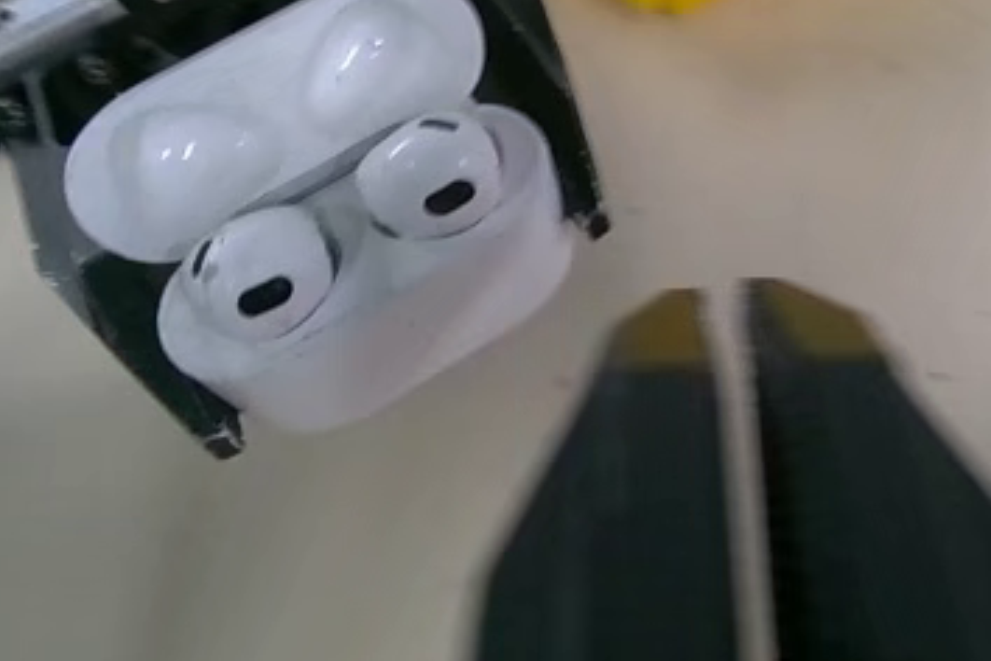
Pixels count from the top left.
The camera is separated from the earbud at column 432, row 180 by six inches.
